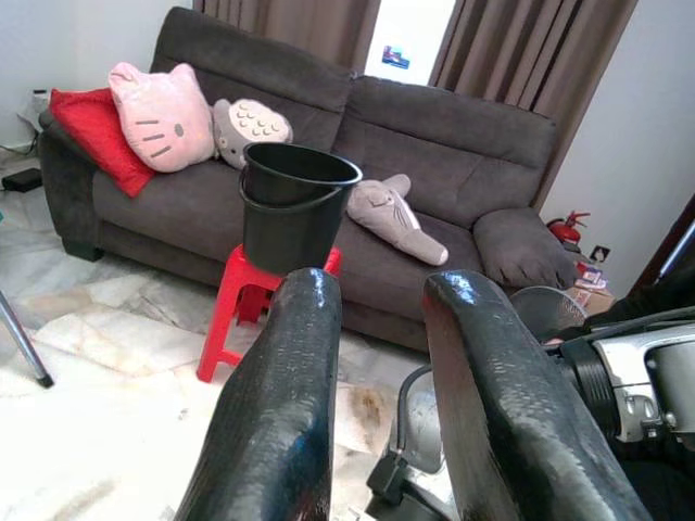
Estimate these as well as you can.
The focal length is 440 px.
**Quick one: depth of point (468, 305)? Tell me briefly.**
Seen from the camera, point (468, 305) lies at a depth of 7.7 cm.

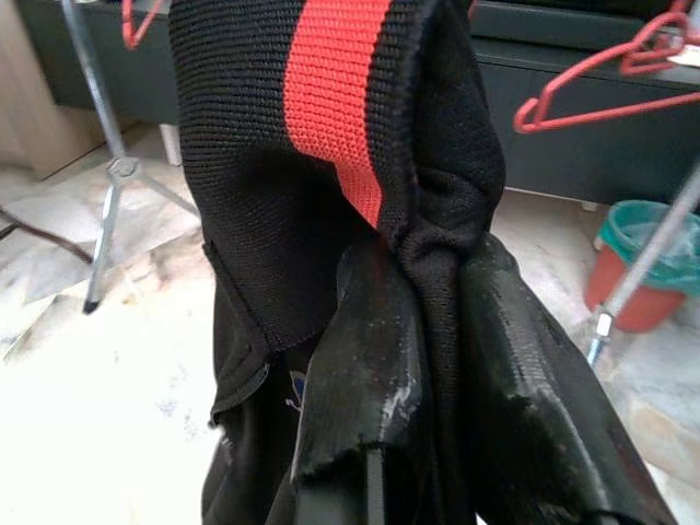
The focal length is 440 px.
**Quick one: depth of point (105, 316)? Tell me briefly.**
Seen from the camera, point (105, 316) lies at a depth of 103.8 cm.

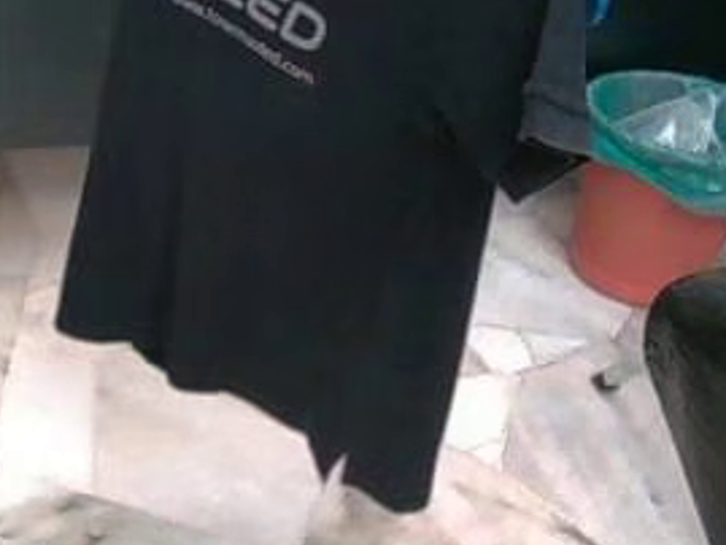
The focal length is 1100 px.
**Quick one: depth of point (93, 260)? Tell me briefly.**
Seen from the camera, point (93, 260) lies at a depth of 99.4 cm.

